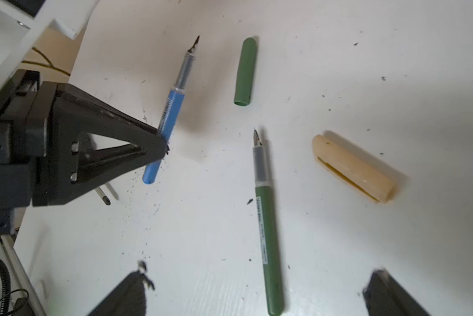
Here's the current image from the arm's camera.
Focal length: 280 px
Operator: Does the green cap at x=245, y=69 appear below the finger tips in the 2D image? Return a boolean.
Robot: false
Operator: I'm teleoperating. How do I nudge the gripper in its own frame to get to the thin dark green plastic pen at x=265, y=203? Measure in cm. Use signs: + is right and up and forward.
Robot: 0.8, -5.3, 9.9
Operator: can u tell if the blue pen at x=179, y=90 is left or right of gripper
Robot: left
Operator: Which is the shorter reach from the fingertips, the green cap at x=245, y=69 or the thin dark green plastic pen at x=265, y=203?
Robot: thin dark green plastic pen
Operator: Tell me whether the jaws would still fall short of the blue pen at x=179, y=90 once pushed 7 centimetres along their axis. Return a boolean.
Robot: true
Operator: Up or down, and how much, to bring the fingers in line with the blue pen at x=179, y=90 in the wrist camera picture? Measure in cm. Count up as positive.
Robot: 1.2
